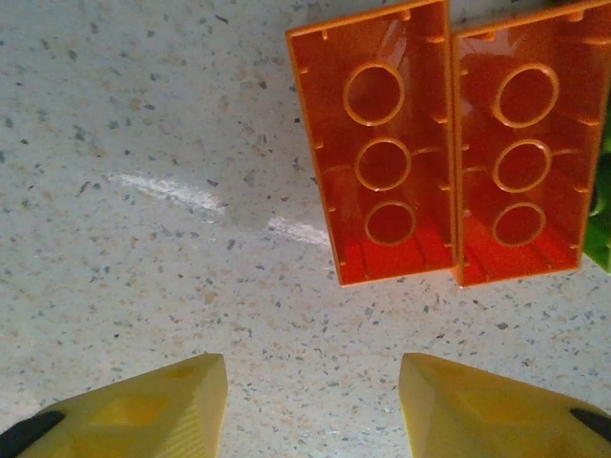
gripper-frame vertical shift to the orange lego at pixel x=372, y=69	up by 7 cm
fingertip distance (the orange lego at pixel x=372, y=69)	7 cm
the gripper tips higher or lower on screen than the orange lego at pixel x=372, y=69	lower
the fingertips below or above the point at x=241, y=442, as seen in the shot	above
